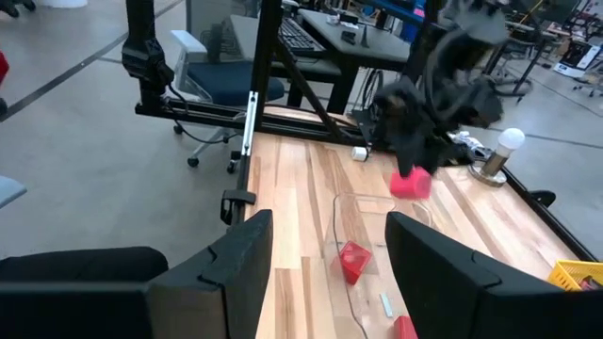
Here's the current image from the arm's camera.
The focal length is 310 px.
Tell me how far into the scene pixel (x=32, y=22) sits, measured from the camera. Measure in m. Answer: 3.389 meters.
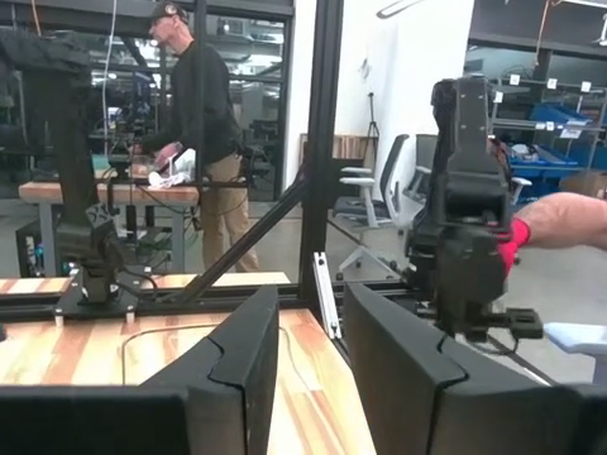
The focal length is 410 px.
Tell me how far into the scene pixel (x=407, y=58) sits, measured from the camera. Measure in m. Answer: 3.574 meters.
